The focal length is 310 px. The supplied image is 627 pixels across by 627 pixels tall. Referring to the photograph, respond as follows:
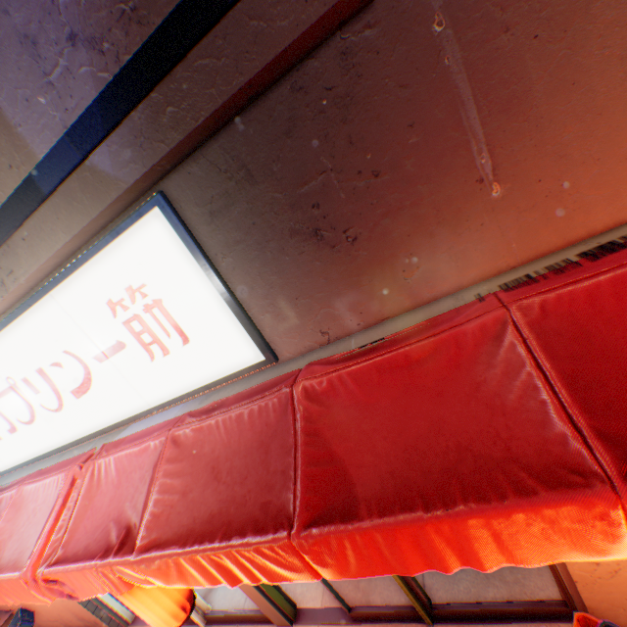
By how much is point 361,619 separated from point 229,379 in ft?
12.7

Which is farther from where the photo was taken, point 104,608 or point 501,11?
point 104,608

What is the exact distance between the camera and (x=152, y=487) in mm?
2357

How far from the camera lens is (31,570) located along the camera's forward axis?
262 centimetres

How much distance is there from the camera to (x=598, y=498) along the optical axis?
106 cm

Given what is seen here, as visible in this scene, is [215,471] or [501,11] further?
[215,471]

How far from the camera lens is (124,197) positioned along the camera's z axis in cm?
207

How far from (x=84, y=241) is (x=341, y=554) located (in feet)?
9.00

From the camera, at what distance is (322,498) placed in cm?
162

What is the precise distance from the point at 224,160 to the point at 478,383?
1997mm

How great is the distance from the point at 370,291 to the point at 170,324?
1.69m

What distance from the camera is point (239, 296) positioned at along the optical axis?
2463 mm

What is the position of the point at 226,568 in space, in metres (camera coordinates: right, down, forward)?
(-0.50, 1.48, 1.82)

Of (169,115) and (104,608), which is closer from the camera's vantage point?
(169,115)

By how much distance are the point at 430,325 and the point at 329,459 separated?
3.22ft

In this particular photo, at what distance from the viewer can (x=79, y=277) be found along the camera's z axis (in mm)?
2645

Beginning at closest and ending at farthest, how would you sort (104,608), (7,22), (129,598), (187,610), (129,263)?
1. (7,22)
2. (129,263)
3. (129,598)
4. (187,610)
5. (104,608)

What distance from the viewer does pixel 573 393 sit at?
4.14ft

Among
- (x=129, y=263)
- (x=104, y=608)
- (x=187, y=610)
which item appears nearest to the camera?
(x=129, y=263)

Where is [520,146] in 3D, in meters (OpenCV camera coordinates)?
(1.12, -0.90, 1.69)

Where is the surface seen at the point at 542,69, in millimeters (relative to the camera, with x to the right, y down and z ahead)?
(1124, -1202, 1541)

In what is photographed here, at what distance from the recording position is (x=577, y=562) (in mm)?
2568

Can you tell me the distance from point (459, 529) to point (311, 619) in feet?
15.3
